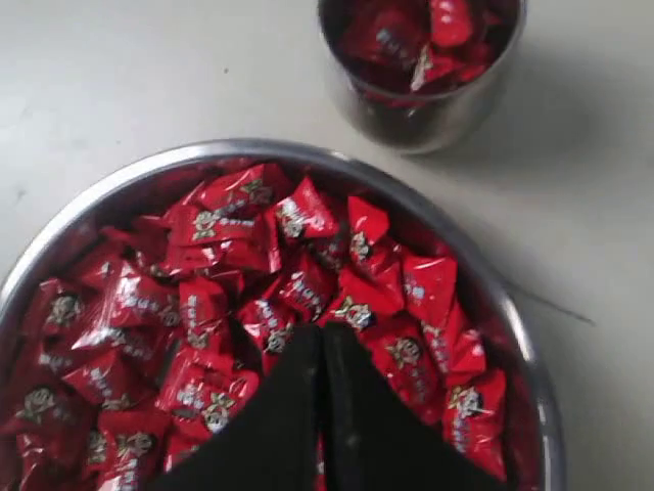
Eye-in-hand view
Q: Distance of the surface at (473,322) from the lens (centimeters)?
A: 19.9 cm.
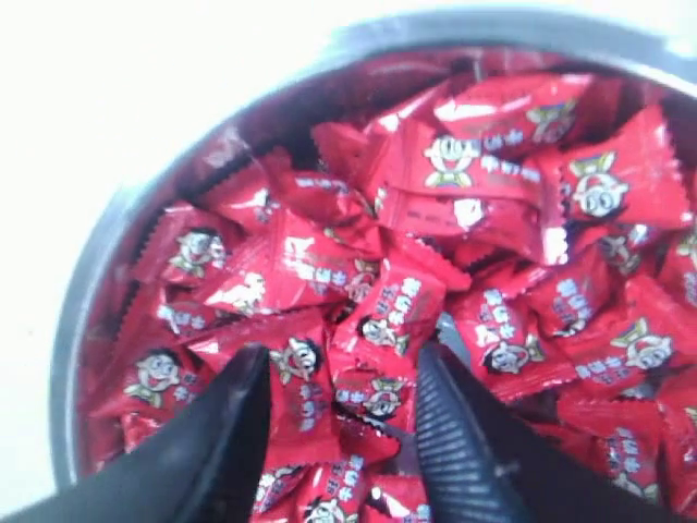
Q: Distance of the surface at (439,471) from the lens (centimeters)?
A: 9.8 cm.
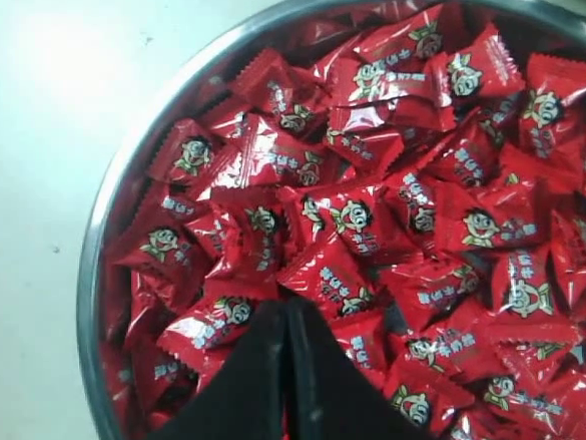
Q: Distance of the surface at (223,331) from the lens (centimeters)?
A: 19.1 cm.
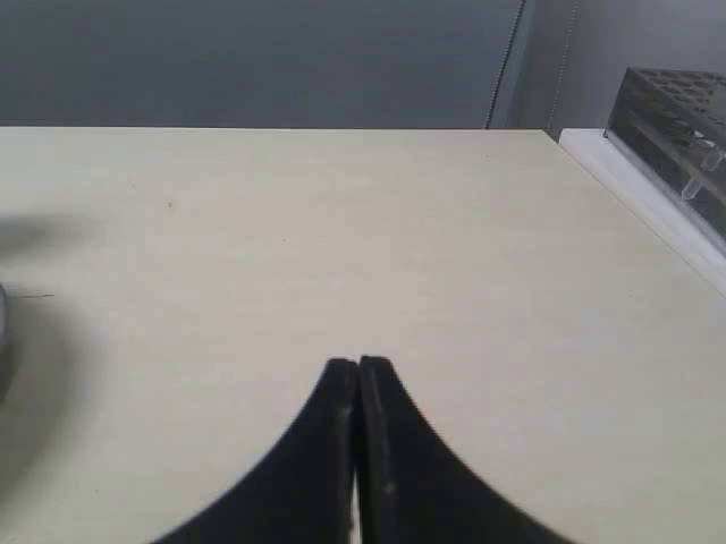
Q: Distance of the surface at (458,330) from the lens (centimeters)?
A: 39.3 cm.
